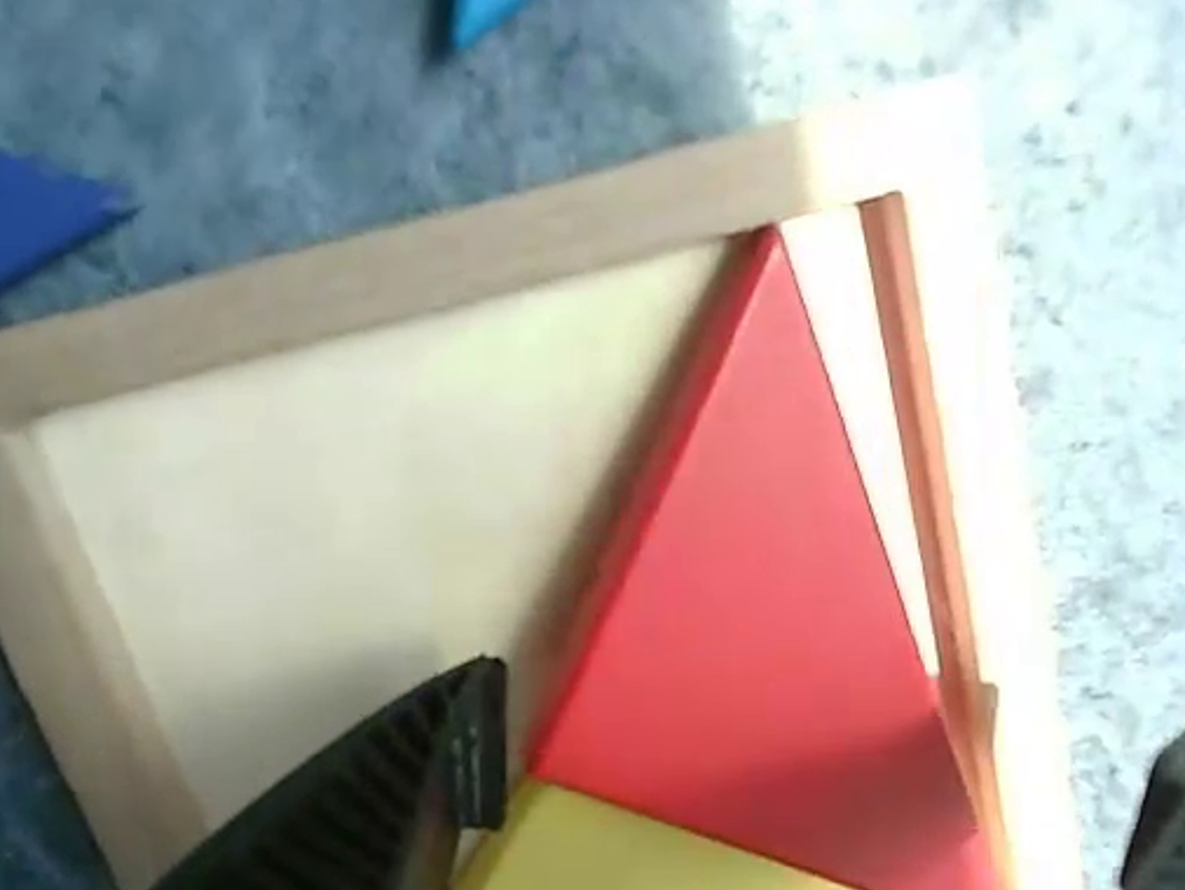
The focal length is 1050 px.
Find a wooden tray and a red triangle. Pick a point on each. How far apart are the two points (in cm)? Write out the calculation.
Wooden tray: pixel (282, 485), depth ~ 12.6 cm
Red triangle: pixel (750, 703), depth ~ 12.9 cm
Offset across the image ~ 6.2 cm
Depth offset = 12.9 - 12.6 = 0.3 cm
Total distance = sqrt(offset across the image**2 + depth offset**2) = sqrt(6.2**2 + 0.3**2) = 6.2 cm
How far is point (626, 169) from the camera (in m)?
0.114
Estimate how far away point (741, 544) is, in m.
0.125
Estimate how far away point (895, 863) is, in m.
0.137
